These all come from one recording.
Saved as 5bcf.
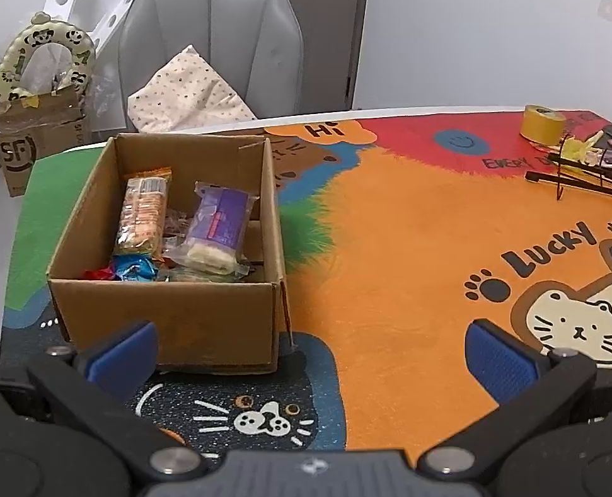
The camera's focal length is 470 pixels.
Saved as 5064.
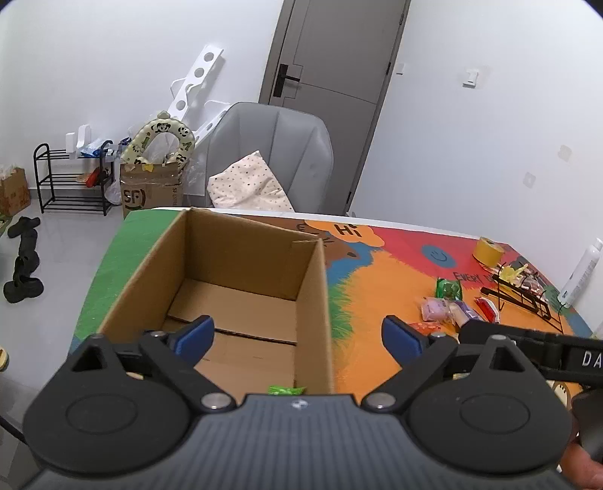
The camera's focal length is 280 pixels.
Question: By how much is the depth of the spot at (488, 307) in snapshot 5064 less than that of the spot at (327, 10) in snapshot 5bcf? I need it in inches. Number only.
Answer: 62.5

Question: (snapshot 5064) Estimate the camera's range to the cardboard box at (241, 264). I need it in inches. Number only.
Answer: 12.7

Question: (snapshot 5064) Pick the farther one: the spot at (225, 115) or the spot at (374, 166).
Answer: spot at (374, 166)

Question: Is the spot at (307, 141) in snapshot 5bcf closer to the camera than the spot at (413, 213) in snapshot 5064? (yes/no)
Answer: yes

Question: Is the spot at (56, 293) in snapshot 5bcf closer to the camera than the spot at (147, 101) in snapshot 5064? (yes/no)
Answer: yes

